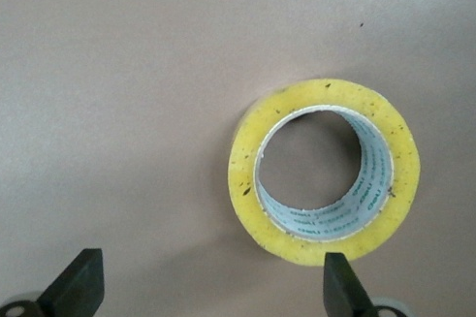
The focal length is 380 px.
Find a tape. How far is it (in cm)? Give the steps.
Location: (354, 225)
Edges: (229, 188), (417, 153)
Apparent span = sqrt((417 - 229)^2 + (188 - 153)^2) = 191 px
Actual span: about 11.1 cm
Distance = focal length * actual span / apparent span = 380 * 11.1 / 191 = 22.1 cm
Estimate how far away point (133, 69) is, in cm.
25.8
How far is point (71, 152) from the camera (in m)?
0.265
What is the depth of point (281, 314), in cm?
27.8
